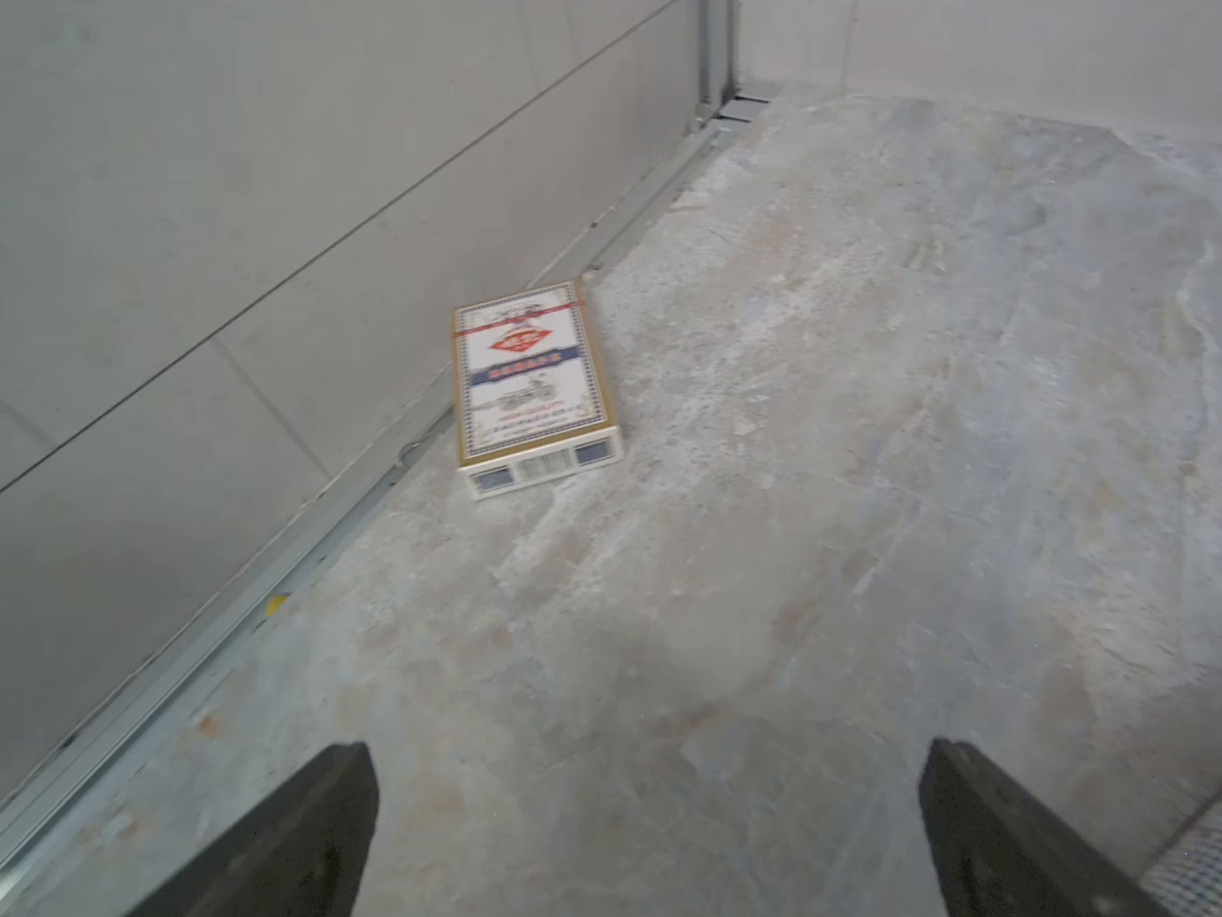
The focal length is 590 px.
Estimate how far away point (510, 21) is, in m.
0.290
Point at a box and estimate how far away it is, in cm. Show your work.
Position in the image: (538, 424)
Endpoints: (457, 407), (599, 369)
Span in the image = √((599 − 457)² + (407 − 369)²) = 147 px
True span ≈ 5.5 cm
Distance = focal length × true span / span in the image = 590 × 5.5 / 147 = 22.1 cm
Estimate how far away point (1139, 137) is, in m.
0.315
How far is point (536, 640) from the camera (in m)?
0.184
